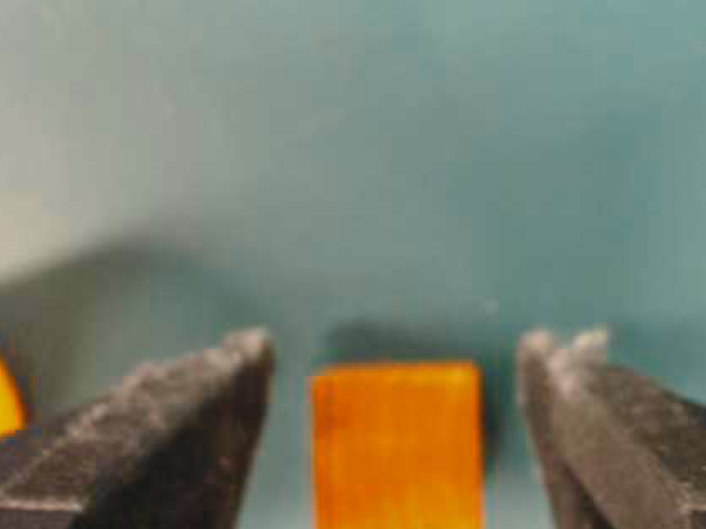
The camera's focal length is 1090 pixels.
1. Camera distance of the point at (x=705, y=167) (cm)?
17.0
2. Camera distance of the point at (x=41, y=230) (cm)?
17.9
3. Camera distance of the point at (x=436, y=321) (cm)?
17.3
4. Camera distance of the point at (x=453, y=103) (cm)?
17.4
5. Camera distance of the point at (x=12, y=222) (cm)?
17.9
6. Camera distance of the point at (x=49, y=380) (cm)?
17.8
